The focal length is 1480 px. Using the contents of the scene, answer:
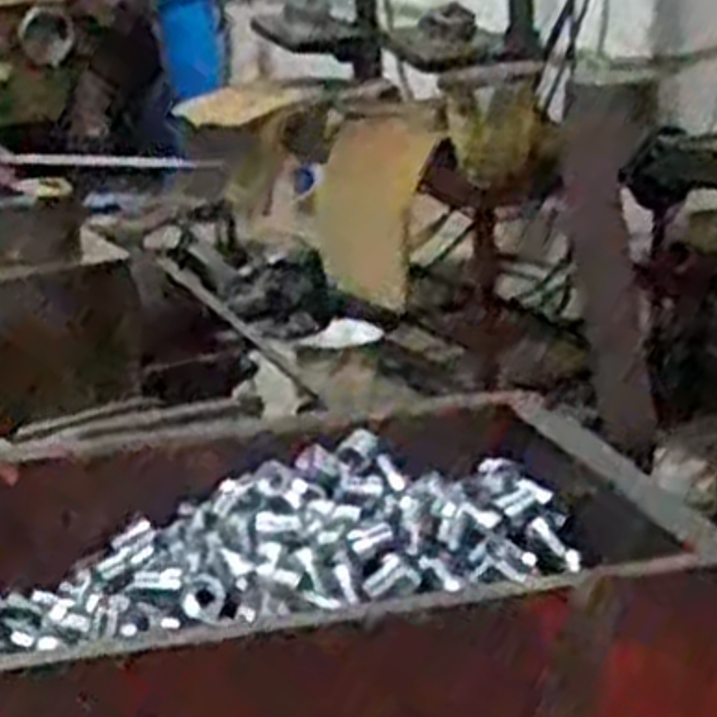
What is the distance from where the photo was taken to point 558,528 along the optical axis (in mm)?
782

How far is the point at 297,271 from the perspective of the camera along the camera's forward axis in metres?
1.506

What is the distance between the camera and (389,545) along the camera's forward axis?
0.726 m

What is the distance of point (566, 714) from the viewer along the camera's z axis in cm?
64.7

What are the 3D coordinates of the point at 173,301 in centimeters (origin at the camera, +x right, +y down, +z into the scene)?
(-17.3, -5.3, 137.3)

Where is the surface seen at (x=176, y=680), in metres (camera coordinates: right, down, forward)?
(-0.073, 0.130, 0.590)

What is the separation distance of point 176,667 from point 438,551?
0.608 feet

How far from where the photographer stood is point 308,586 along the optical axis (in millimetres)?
692

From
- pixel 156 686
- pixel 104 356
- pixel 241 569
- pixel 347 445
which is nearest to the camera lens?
pixel 156 686

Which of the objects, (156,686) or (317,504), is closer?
(156,686)

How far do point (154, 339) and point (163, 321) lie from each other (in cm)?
2.0

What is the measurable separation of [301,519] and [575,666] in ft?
0.524

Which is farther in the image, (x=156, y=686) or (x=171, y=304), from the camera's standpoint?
(x=171, y=304)

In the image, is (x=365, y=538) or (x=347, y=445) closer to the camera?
(x=365, y=538)

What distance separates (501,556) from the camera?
0.741m

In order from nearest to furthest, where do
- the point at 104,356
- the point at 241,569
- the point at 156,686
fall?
the point at 156,686 < the point at 241,569 < the point at 104,356

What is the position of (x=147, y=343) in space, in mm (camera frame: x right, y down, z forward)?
(-197, -14, 1372)

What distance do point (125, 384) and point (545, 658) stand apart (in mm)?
809

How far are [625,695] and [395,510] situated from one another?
6.13 inches

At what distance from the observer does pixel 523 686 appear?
0.634 m

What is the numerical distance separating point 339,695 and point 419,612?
0.161 ft

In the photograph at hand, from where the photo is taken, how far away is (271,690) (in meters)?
0.603

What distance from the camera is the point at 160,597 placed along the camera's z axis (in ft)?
2.274
